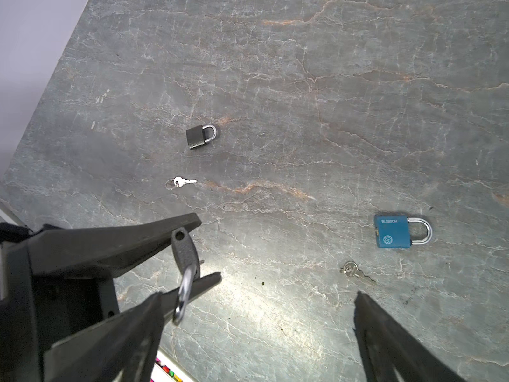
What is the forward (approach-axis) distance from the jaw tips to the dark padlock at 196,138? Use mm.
281 millimeters.
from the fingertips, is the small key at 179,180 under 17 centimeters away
No.
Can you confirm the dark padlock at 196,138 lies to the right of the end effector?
No.
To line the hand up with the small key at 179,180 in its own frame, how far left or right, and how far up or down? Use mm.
127 millimeters to the left and 68 millimeters down.
